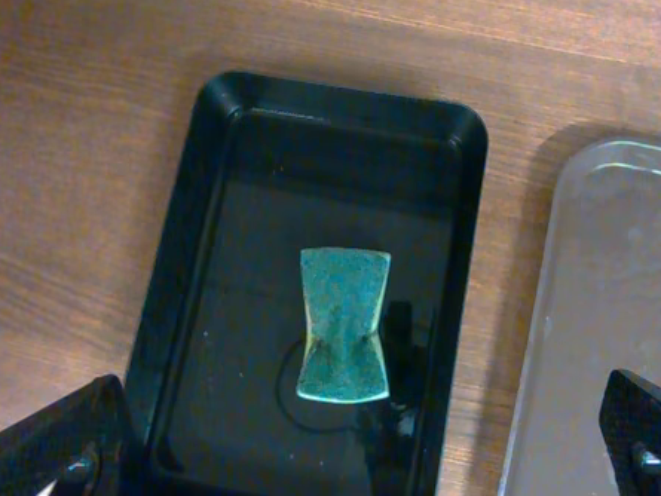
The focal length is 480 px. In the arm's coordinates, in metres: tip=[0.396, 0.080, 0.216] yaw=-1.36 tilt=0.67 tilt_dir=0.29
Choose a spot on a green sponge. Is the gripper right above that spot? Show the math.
Green sponge: pixel (342, 377)
Where the gripper would land: (384, 353)
Error right in the picture ≈ -0.025 m
Error up in the picture ≈ -0.014 m
Picture right, in the arm's axes = (cos(yaw), sin(yaw)) = (cos(-1.36), sin(-1.36)) = (0.209, -0.978)
Picture up, in the arm's axes = (-sin(yaw), cos(yaw)) = (0.978, 0.209)
Move = error right · picture right + error up · picture up = -0.025 · (0.209, -0.978) + (-0.014) · (0.978, 0.209) = (-0.019, 0.022) m
Target = tip + move = (0.396, 0.080) + (-0.019, 0.022) = (0.377, 0.102) m
Distance to move = √((-0.019)² + 0.022²) = 0.029 m
Lined up (within 0.02 m)? 0.029 ≥ 0.02, so no
